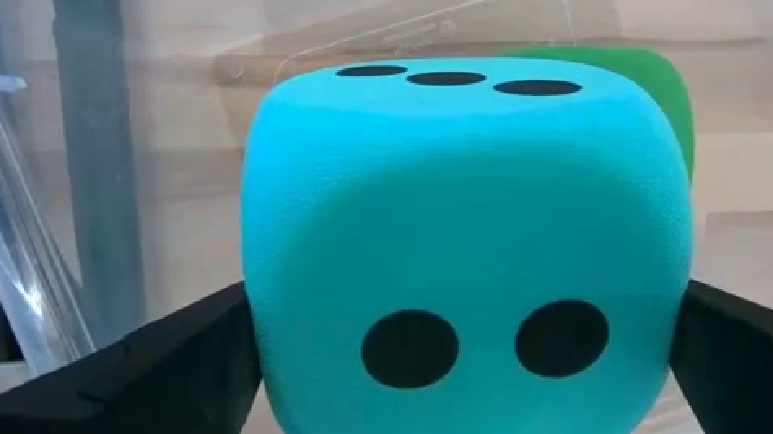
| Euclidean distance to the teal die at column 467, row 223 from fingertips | 3.2cm |
